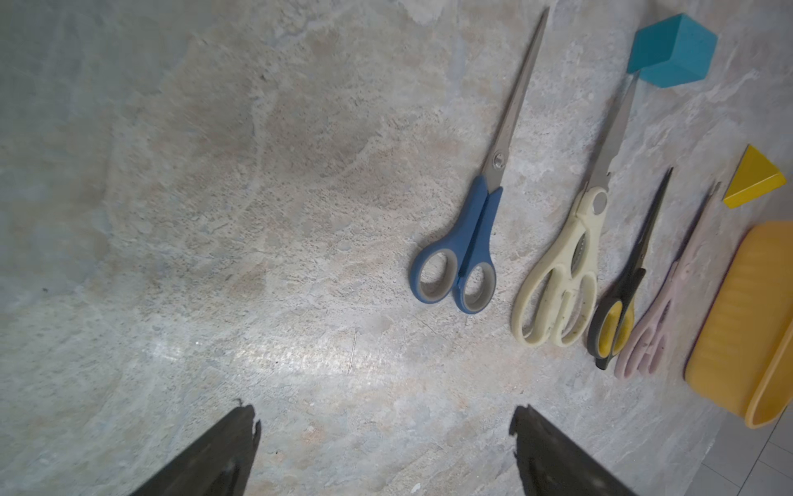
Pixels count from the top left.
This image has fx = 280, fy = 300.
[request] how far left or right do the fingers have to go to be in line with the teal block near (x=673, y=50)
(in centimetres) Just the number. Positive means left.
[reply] -18.0
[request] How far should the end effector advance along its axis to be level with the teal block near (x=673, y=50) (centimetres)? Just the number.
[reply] 14.9
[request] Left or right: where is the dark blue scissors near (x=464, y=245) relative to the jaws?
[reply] right
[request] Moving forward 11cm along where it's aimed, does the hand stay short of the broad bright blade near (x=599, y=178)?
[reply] yes
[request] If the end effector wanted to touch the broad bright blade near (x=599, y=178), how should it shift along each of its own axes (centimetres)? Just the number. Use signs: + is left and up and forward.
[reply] [-15.5, 4.6, 14.3]
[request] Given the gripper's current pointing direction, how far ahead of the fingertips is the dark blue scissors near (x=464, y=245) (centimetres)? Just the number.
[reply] 9.0
